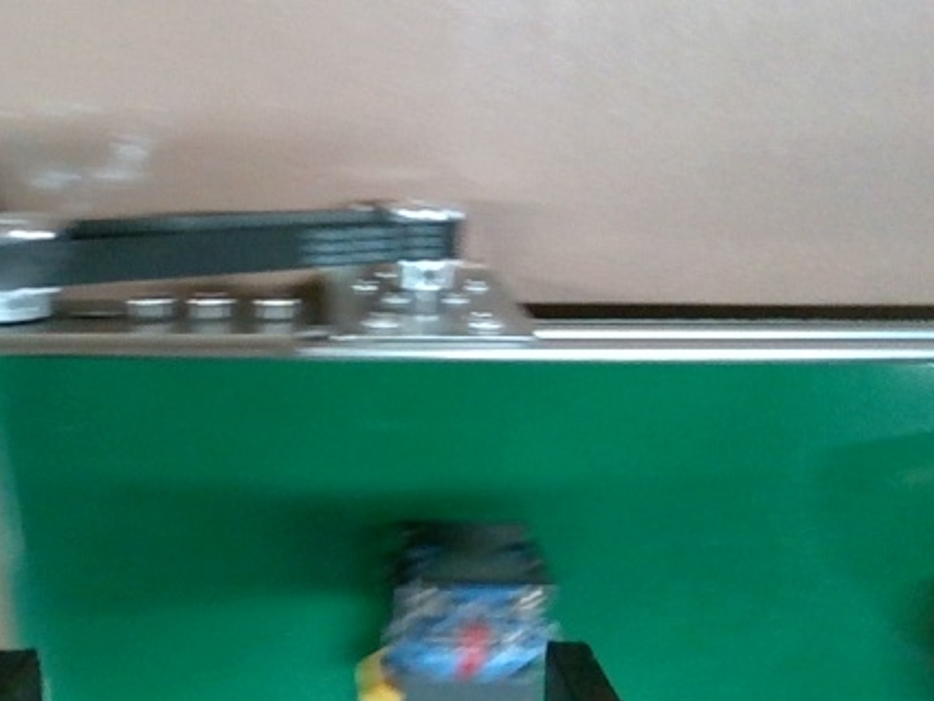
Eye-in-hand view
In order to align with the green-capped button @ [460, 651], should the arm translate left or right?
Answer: Right
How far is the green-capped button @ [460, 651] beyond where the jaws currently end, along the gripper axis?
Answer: 3.2 centimetres
